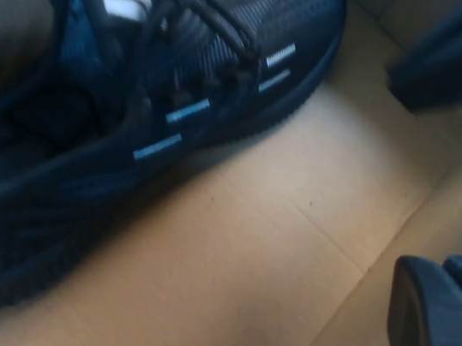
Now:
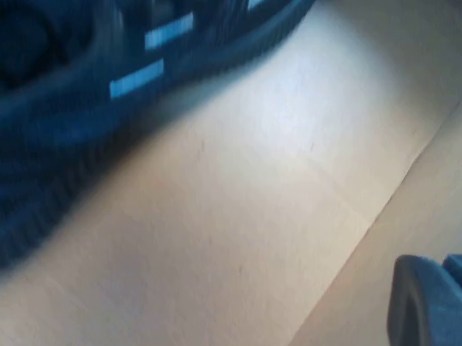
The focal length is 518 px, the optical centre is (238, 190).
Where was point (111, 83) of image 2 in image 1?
[135, 151]
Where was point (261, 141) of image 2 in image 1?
[263, 198]
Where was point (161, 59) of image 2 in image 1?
[179, 133]
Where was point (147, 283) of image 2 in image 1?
[156, 319]
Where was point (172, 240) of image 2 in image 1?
[181, 282]
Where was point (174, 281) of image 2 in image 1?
[180, 319]
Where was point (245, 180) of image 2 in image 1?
[248, 232]
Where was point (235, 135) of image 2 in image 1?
[241, 192]
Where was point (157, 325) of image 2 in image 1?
out of view
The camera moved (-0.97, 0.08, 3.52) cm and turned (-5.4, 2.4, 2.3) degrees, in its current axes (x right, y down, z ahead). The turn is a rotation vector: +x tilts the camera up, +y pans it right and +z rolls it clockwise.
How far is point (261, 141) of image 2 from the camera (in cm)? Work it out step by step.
In image 1: (263, 198)
Lens distortion: small
With the camera's turn undone = (263, 198) rotated by (5.4, -2.4, -2.3) degrees = (241, 149)
Parallax in x = 241 - 261 = -20 px
Pixels from centre = 241 - 238 = 3 px
Depth = (focal length * move right - pixels from centre * move ahead) / parallax = (518 * (-0.97) - 3 * 3.52) / (-20) = (-502.46 - 10.56) / (-20) = -513.02 / (-20) = 25.7 cm
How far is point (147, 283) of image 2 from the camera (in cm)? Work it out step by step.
In image 1: (156, 319)
Lens distortion: small
With the camera's turn undone = (156, 319) rotated by (5.4, -2.4, -2.3) degrees = (140, 272)
Parallax in y = 272 - 283 = -11 px
Pixels from centre = 272 - 190 = 82 px
Depth = (focal length * move down - pixels from centre * move ahead) / parallax = (518 * 0.08 - 82 * 3.52) / (-11) = (41.44 - 288.64) / (-11) = -247.2 / (-11) = 22.5 cm
